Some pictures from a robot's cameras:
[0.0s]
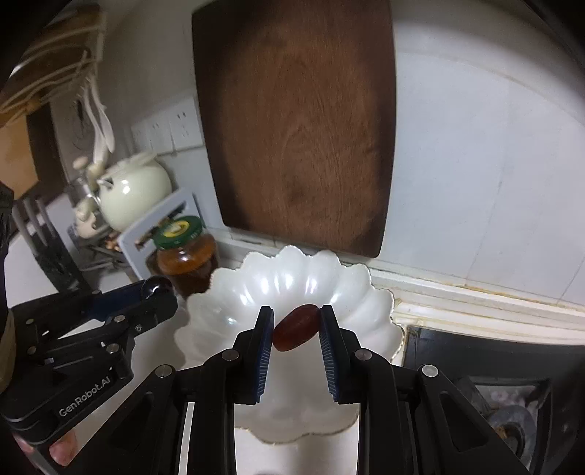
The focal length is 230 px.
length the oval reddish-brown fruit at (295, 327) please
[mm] Roughly 32 millimetres.
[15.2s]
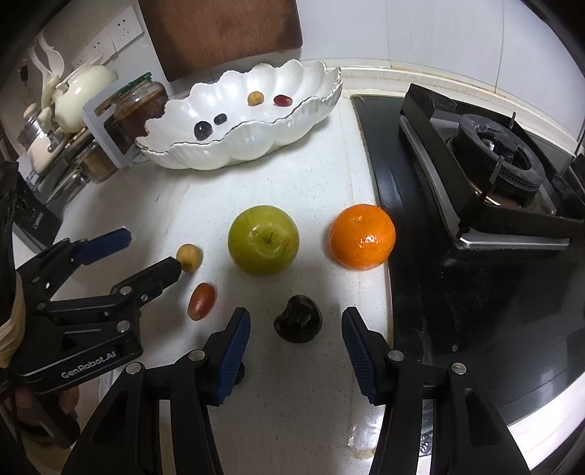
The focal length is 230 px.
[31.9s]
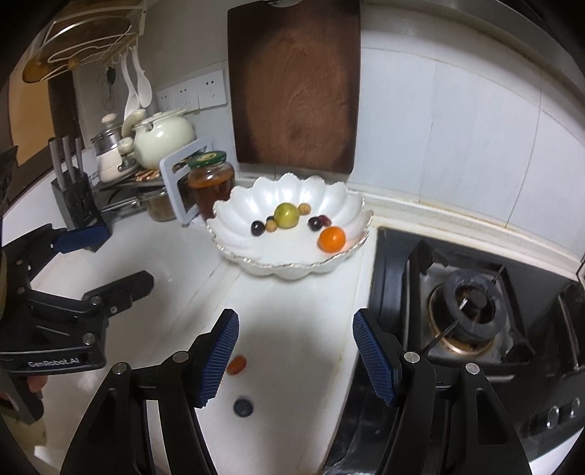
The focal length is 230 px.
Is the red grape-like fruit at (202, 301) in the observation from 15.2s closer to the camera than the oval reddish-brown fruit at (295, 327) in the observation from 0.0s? Nope.
